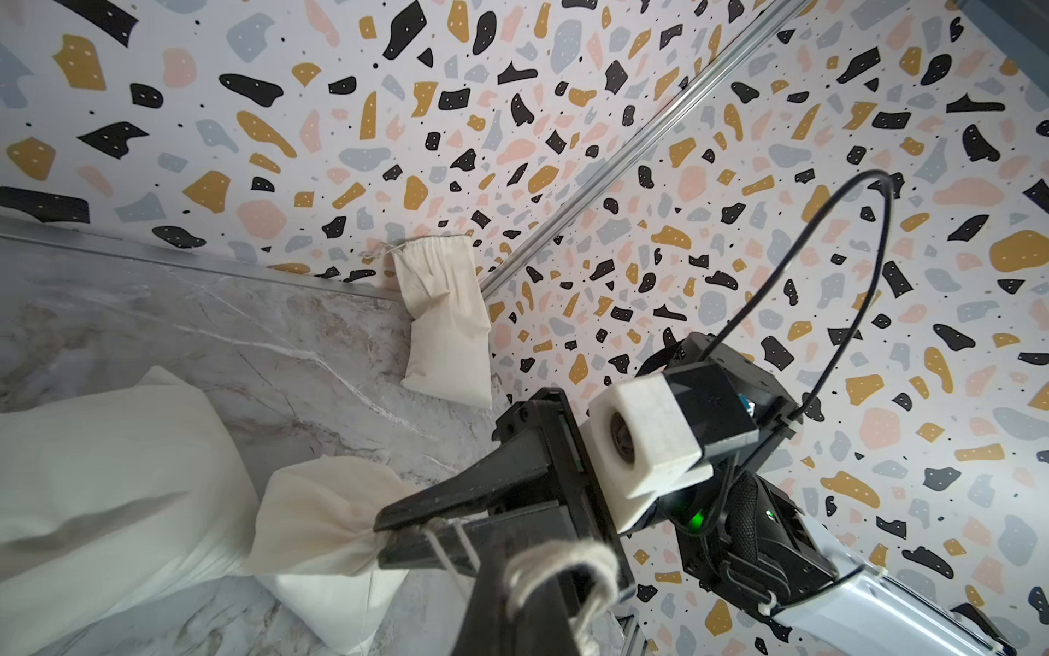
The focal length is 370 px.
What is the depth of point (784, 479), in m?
0.656
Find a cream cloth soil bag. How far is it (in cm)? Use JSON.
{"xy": [449, 372], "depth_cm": 60.6}
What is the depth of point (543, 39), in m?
0.471
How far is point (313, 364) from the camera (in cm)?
48.3
